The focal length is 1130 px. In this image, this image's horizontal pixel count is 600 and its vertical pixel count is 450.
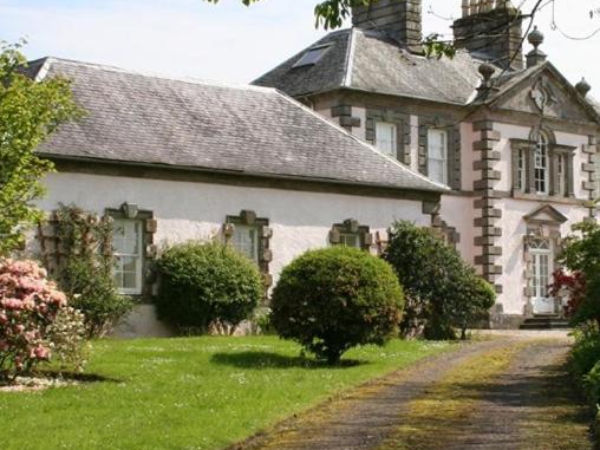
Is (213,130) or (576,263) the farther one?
(213,130)

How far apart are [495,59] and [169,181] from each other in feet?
57.5

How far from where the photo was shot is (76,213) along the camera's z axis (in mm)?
23295

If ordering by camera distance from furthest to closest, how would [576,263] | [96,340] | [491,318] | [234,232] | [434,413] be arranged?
[491,318]
[234,232]
[96,340]
[576,263]
[434,413]

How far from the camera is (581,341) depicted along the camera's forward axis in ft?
54.8

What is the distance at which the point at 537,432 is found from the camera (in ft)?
33.4

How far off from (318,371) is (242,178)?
9797 mm

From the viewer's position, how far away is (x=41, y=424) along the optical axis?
11.3 metres

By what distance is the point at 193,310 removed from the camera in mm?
24209

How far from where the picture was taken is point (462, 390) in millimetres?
14249

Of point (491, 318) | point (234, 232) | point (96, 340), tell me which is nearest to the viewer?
point (96, 340)

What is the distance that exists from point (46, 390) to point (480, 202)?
22253 mm

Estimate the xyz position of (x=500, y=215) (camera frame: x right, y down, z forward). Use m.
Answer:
(6.19, -0.29, 34.71)

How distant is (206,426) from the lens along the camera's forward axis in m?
11.2

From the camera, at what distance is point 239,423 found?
11407mm

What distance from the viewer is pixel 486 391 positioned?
46.3ft

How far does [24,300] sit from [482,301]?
1417 centimetres

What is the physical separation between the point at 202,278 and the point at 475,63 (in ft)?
56.2

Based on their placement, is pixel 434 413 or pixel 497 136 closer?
pixel 434 413

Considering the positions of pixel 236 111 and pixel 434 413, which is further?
pixel 236 111

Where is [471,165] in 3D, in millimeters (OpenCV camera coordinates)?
(5313, -1827, 34733)

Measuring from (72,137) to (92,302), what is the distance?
3.41m

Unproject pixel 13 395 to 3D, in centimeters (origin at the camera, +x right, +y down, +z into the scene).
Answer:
(-332, 198, 1370)
